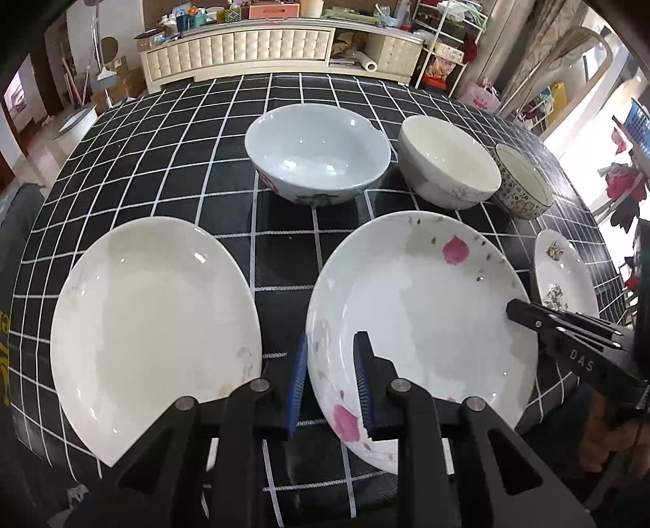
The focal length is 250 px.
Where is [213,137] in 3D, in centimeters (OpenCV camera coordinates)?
(-13.3, -15.6, 23.5)

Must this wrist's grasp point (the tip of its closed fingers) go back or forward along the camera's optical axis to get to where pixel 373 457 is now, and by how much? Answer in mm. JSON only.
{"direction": "back", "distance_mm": 27}

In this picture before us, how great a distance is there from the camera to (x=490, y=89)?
113.2cm

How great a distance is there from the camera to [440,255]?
0.188m

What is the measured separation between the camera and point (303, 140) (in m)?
0.202

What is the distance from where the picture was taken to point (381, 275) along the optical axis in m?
0.176

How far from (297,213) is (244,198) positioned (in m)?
0.050

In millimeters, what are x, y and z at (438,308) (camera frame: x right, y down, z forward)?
(84, 27, 177)

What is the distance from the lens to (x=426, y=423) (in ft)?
0.184

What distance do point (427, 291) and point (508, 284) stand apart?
0.256ft

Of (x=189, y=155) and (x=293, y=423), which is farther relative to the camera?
(x=189, y=155)

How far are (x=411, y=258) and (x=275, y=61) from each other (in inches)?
60.81

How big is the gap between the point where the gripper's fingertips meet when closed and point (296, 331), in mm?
39

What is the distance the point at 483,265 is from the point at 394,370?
0.150 m

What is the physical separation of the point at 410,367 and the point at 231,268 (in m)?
0.135

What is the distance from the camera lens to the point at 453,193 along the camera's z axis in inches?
7.26

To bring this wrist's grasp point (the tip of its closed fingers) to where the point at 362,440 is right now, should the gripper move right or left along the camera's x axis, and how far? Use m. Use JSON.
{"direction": "right", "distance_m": 0.019}

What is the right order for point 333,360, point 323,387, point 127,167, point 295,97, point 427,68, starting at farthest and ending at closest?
1. point 427,68
2. point 295,97
3. point 127,167
4. point 333,360
5. point 323,387

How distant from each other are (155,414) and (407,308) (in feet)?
0.631

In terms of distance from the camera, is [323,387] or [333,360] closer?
[323,387]

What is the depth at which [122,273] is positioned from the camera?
0.137m

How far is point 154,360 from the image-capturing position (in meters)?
0.130

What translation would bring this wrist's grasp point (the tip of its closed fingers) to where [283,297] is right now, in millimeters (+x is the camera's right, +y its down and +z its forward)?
(-31, -17, 41)

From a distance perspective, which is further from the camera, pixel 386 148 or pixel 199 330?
pixel 386 148

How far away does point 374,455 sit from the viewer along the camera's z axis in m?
0.104

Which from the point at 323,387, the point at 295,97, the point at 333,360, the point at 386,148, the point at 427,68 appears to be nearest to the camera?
the point at 323,387

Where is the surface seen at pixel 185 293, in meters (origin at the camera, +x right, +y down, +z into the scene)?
(-0.096, 0.014, 0.147)
